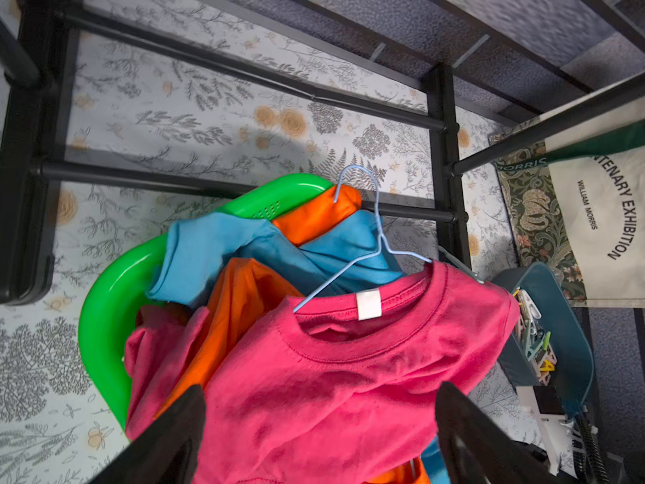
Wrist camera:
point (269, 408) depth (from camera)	215 mm
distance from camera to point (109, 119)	300 mm
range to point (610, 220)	446 mm
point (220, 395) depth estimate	204 mm
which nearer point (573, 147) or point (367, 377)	point (367, 377)
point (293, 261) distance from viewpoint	310 mm
